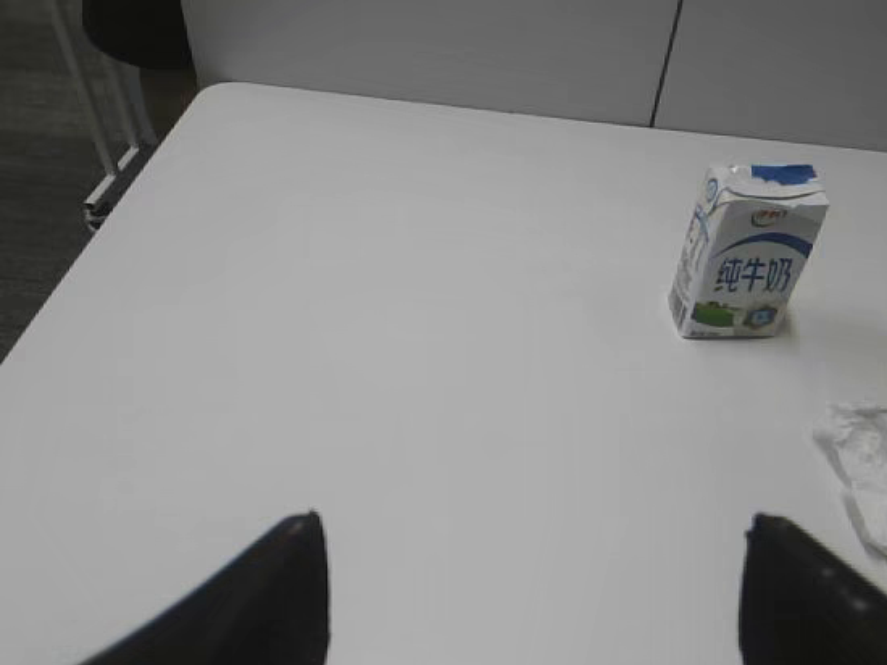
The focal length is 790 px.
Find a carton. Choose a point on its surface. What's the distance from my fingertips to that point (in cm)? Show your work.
Where the fingertips would meet: at (535, 578), depth ~ 12.0 cm
Carton: at (758, 217), depth ~ 45.5 cm
Ahead = object depth - fingertip depth = 45.5 - 12.0 = 33.5 cm
Right of the fingertips ~ 13.4 cm
Down from the fingertips ~ -11.7 cm
Total distance = sqrt(ahead**2 + right**2 + down**2) = sqrt(33.5**2 + 13.4**2 + (-11.7)**2) = 37.9 cm
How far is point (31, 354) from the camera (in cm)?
46.7
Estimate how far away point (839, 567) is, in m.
0.10
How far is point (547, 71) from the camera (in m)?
0.68
